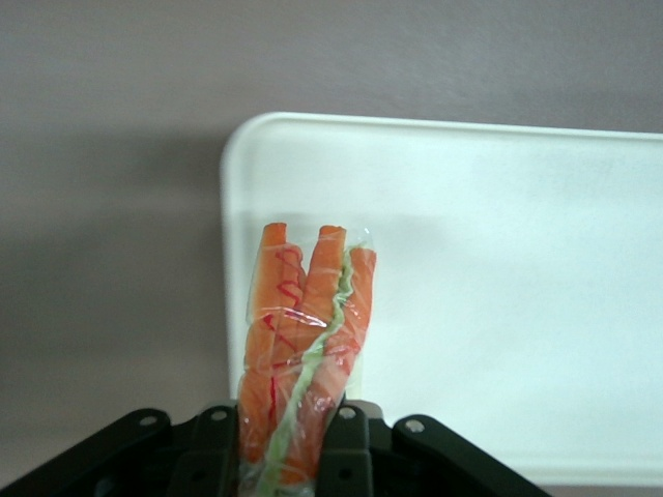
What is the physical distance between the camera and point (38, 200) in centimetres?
24.2

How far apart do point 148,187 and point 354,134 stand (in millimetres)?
128

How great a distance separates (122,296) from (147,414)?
6.91 inches

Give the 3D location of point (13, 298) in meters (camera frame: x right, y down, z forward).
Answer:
(-0.211, 0.030, 0.264)

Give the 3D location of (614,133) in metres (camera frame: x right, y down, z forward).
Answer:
(0.166, -0.072, 0.237)

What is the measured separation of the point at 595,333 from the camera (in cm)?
27.9

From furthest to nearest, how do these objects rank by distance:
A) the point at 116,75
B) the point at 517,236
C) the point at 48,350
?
the point at 48,350 > the point at 517,236 > the point at 116,75

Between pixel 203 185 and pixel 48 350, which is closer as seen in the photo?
pixel 203 185

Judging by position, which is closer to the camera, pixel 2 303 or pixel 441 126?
pixel 441 126

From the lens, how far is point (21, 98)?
224 mm

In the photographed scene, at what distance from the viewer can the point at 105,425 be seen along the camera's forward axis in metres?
0.300

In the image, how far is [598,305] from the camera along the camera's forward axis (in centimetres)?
27.2

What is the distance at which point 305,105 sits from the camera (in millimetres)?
228

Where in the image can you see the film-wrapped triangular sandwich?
[306,342]

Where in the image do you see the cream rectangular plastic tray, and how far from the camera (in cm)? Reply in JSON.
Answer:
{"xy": [487, 280], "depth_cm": 26.3}

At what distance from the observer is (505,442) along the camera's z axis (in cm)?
30.5

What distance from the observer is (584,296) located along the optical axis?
0.883 feet

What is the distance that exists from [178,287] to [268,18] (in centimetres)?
17.1

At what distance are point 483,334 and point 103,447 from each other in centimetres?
23.8
